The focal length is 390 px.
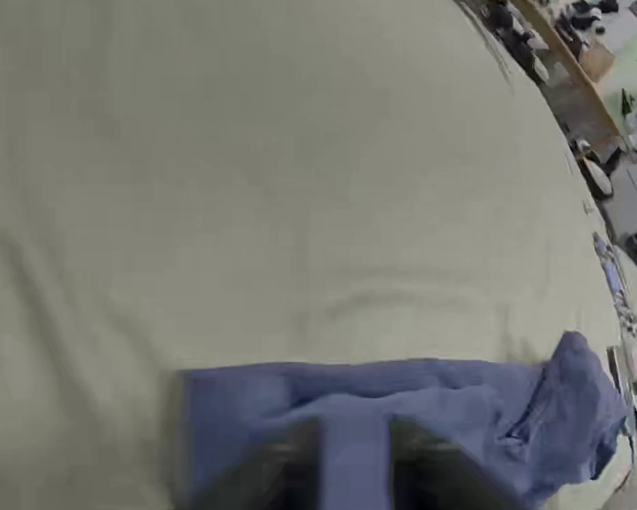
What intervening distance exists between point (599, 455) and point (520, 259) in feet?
0.79

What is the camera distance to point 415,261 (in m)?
0.29

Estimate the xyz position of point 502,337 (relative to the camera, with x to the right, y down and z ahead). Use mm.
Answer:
(167, 77, 324)

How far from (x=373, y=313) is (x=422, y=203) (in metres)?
0.13

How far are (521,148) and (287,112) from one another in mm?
512

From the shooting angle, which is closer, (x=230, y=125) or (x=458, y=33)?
(x=230, y=125)

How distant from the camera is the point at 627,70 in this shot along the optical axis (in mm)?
3602

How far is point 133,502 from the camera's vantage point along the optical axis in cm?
12.3

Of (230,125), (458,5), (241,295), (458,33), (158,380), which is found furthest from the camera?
(458,5)

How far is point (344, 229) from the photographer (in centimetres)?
25.2

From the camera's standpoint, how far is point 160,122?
7.73 inches

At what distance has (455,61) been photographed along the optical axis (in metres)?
0.57

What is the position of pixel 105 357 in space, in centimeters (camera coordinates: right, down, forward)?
(-8.7, 4.1, 14.0)

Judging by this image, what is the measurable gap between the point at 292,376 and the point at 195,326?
0.05 metres

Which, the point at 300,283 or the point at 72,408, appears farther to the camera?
the point at 300,283

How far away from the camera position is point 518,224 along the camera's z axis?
45.2cm

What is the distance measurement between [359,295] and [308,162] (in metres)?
0.09

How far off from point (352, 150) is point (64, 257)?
216 millimetres

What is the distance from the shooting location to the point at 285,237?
0.22 meters

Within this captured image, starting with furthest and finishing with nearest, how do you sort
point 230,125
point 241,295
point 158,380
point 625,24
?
point 625,24, point 230,125, point 241,295, point 158,380

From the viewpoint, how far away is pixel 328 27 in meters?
0.35

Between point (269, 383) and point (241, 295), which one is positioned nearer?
point (269, 383)

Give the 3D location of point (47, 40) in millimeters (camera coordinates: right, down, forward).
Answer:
(-156, -119, 165)
